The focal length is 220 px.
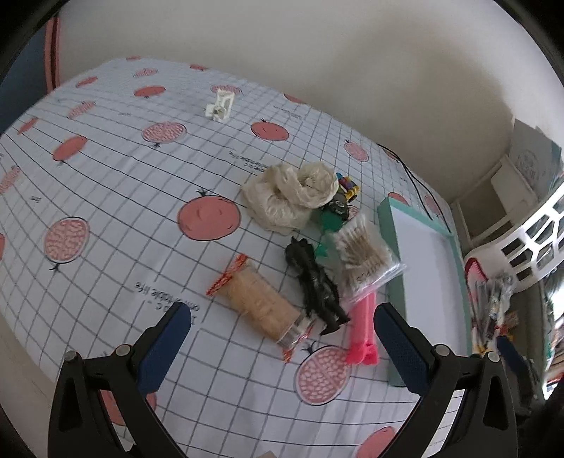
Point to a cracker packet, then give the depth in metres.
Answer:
[259, 305], 0.184 metres

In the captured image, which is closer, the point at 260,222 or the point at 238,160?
the point at 260,222

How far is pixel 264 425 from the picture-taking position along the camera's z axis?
15.2 centimetres

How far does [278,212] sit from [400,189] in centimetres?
34.6

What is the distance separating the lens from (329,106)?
0.525 m

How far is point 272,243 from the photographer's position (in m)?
0.250

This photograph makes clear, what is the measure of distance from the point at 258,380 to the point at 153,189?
242 mm

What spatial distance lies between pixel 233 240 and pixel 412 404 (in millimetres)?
337

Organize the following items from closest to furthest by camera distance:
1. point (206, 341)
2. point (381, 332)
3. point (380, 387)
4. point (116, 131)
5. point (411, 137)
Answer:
point (381, 332) → point (206, 341) → point (380, 387) → point (116, 131) → point (411, 137)

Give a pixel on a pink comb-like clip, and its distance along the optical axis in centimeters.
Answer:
(363, 331), 20.5 centimeters

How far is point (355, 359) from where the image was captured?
19.5 cm

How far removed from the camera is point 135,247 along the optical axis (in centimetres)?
19.1

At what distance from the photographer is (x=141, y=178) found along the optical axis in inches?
9.01

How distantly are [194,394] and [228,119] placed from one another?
1.329ft

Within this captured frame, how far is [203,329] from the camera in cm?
18.1

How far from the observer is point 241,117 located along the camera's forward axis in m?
0.356

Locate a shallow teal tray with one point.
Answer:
(393, 243)

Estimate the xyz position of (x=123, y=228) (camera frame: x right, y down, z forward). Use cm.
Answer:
(-17.2, -1.6, 19.4)

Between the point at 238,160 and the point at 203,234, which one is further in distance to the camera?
the point at 238,160

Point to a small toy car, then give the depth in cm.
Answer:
(347, 187), 29.7 cm

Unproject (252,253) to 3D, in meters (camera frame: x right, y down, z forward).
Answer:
(-0.030, 0.012, 0.235)
